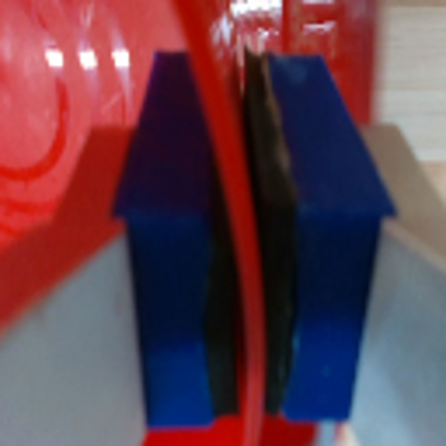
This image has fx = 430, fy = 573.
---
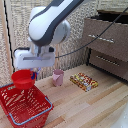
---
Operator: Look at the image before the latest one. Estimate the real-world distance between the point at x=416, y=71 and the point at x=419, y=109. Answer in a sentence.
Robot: The point at x=419, y=109 lies at a distance from the point at x=416, y=71 of about 0.8 inches.
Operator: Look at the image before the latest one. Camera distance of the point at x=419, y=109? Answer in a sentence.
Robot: Relative to the camera, the point at x=419, y=109 sits at a depth of 11.0 inches.
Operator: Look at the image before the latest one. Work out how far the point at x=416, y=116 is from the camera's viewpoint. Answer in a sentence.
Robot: The camera is separated from the point at x=416, y=116 by 11.1 inches.
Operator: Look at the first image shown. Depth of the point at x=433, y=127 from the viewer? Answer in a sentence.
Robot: The distance between the lens and the point at x=433, y=127 is 11.2 inches.
